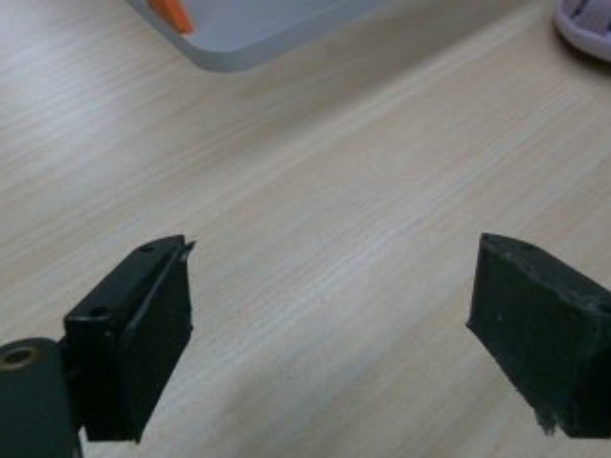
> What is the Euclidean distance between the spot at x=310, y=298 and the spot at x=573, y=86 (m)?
0.176 m
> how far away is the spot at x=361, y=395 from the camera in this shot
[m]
0.121 m
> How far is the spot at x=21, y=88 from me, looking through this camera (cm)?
20.6 cm
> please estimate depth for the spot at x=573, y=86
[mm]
207 mm
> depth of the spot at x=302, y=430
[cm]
11.6 cm
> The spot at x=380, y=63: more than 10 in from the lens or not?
no
